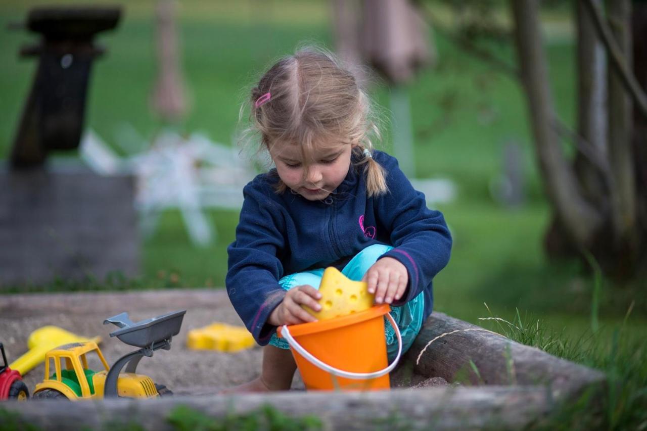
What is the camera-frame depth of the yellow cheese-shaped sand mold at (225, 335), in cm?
569.1
